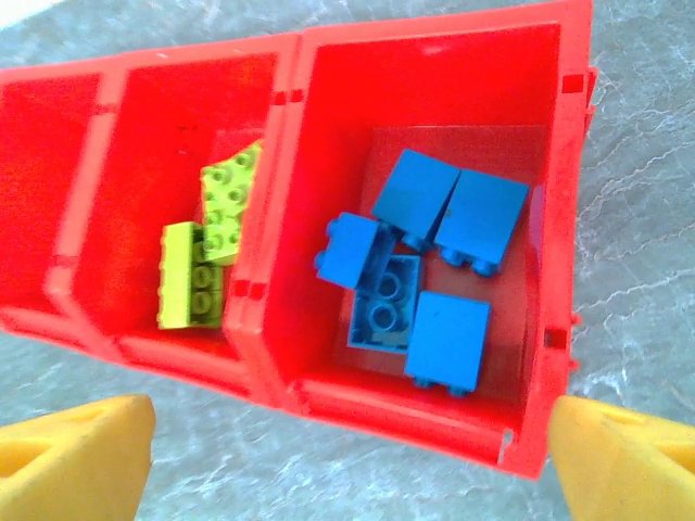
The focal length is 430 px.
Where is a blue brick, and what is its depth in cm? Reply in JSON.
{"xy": [485, 203], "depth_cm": 19.4}
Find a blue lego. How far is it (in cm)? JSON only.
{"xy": [450, 328], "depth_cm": 18.9}
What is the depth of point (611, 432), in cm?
7.3
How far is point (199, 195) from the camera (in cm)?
28.9
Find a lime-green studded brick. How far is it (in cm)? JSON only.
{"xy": [228, 179], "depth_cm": 24.0}
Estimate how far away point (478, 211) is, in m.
0.20
